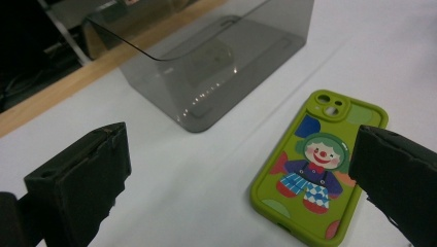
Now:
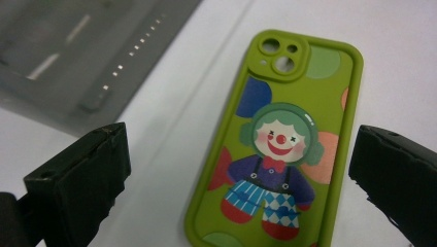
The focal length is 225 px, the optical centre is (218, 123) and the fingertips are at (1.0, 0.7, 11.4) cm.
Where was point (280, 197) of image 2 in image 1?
[318, 187]
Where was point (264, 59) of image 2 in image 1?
[318, 106]
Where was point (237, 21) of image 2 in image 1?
[302, 82]
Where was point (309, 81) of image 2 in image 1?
[348, 124]
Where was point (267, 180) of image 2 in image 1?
[310, 175]
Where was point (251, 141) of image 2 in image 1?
[303, 151]
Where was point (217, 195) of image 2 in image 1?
[275, 177]
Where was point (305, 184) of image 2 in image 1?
[336, 183]
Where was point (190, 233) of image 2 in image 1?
[253, 195]
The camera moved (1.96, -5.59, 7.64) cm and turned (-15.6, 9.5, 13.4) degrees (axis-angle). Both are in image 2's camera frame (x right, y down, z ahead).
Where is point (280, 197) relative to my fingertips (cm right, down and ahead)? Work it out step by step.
Match in image 1: (318, 187)
Lens distortion: small
With the camera's turn undone = (318, 187) rotated by (15.6, -9.5, -13.4) degrees = (278, 104)
Shift in y = 104 - 197 = -93 px
Pixels from centre = 104 - 123 = -19 px
Depth = (focal length * move down - pixels from centre * move ahead) / shift = (225 * (-5.59) - (-19) * 7.64) / (-93) = (-1257.75 - (-145.16)) / (-93) = -1112.59 / (-93) = 12.0 cm
Right of the camera = (x - centre x) * depth / focal length = (280 - 218) * 12.0 / 225 = 3.3 cm
Down from the camera = (y - centre y) * depth / focal length = (197 - 123) * 12.0 / 225 = 3.9 cm
Offset = (right, down, depth) - fingertips = (3.3, 3.9, 12.0) - (1.0, 0.7, 11.4) = (2.3, 3.2, 0.6) cm
Between the fingers? no
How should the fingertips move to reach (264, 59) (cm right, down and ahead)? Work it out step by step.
Match in image 1: (318, 106)
Lens distortion: small
With the camera's turn undone = (318, 106) rotated by (15.6, -9.5, -13.4) degrees = (268, 25)
Shift in y = 25 - 59 = -34 px
Pixels from centre = 25 - 123 = -98 px
Depth = (focal length * move down - pixels from centre * move ahead) / shift = (225 * (-5.59) - (-98) * 7.64) / (-34) = (-1257.75 - (-748.72)) / (-34) = -509.03 / (-34) = 15.0 cm
Right of the camera = (x - centre x) * depth / focal length = (264 - 218) * 15.0 / 225 = 3.1 cm
Down from the camera = (y - centre y) * depth / focal length = (59 - 123) * 15.0 / 225 = -4.3 cm
Offset = (right, down, depth) - fingertips = (3.1, -4.3, 15.0) - (1.0, 0.7, 11.4) = (2.1, -5.0, 3.6) cm
Between the fingers? no
